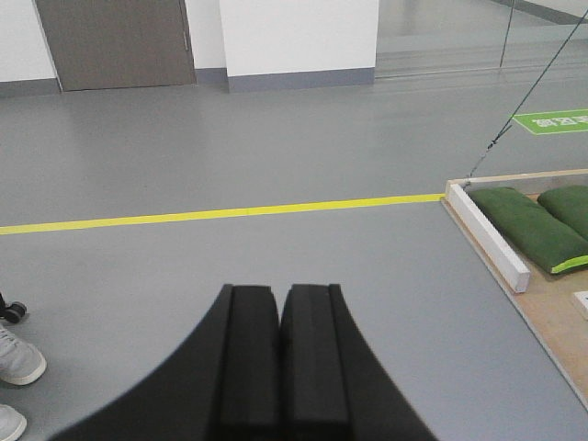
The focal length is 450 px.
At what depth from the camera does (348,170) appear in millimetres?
2018

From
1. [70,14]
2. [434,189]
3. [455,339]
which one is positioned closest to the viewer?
[455,339]

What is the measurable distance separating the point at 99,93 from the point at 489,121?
8.067 feet

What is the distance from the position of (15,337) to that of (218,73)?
2.302 meters

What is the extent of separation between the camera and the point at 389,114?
2.523m

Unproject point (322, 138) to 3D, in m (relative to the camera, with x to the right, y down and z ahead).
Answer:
(0.197, -0.318, 2.309)

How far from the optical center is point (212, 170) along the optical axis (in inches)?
82.11

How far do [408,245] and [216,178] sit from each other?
35.36 inches

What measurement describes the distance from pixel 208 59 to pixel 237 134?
3.116ft

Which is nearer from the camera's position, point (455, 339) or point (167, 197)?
point (455, 339)

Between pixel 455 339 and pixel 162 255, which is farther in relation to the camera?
pixel 162 255

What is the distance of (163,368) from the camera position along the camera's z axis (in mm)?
95

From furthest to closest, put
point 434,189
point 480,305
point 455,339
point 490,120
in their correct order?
point 490,120, point 434,189, point 480,305, point 455,339

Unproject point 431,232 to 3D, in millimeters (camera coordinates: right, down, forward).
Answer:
(519, 113, 1597)

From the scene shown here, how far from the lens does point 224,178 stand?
2011 millimetres

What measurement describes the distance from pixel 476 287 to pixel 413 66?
219.4 centimetres

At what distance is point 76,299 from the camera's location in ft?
4.629

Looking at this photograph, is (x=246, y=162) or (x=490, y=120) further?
(x=490, y=120)

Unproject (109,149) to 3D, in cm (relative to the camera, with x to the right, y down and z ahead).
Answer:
(-88.8, -26.3, 233.5)

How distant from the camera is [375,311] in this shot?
51.14 inches

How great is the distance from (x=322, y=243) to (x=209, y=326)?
1.484m

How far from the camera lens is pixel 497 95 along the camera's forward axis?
2.689 meters

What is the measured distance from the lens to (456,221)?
1640mm
